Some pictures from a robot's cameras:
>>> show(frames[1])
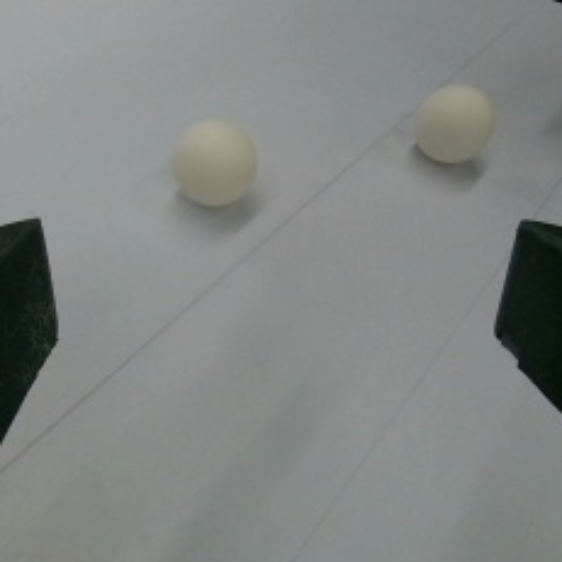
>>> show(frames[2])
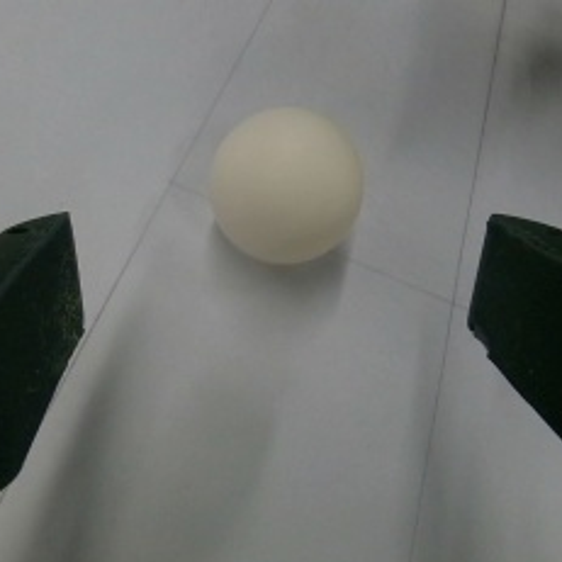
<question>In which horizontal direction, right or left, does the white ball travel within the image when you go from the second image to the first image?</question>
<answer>right</answer>
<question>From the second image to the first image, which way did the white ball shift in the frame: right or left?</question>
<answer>right</answer>
